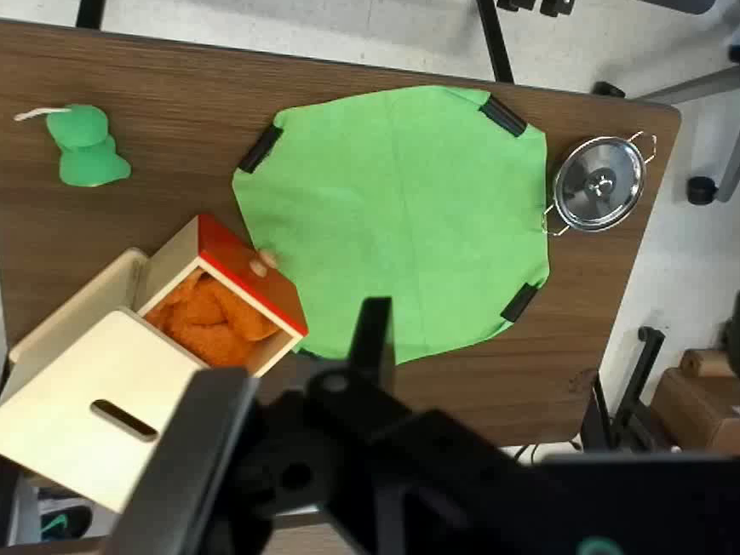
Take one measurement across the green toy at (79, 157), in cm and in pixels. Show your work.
Real size ~ 6.4 cm
Edge pixels: (56, 108), (93, 187)
Apparent size = sqrt((93 - 56)**2 + (187 - 108)**2) = 87 px
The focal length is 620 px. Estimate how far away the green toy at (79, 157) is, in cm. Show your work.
Depth = focal length * real size / apparent size = 620 * 6.4 / 87 = 45.6 cm
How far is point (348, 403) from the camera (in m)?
0.105
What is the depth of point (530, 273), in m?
0.685
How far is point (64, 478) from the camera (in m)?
0.511
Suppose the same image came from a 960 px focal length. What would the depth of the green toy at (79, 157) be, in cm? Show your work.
Depth = focal length * real size / apparent size = 960 * 6.4 / 87 = 70.6 cm
